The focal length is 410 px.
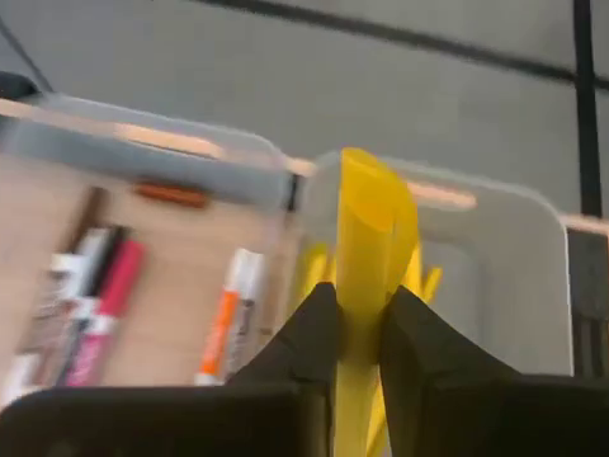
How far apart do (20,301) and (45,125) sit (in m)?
0.114

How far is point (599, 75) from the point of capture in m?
1.464

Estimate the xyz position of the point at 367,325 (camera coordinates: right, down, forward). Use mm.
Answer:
(15, 22, 95)

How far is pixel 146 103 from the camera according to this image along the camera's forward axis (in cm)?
127.7

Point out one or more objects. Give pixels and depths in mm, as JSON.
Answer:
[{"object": "yellow bin", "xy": [519, 216], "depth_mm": 218}, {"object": "thin yellow marker", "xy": [366, 255], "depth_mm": 89}]

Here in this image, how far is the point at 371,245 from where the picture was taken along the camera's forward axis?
8.9 cm

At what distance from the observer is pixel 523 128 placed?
4.453 feet

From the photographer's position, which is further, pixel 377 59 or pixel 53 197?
pixel 377 59

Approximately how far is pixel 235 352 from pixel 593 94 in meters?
1.688

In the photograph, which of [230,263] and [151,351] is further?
[230,263]

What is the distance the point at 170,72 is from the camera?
1.325 meters

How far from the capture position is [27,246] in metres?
0.263

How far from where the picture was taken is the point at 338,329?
7.9cm

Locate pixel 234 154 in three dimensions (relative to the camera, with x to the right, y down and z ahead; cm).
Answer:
(-3.8, -4.0, 22.3)

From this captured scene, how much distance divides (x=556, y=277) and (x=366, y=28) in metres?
1.458

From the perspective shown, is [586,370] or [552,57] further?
[552,57]

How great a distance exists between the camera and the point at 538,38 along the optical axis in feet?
4.929
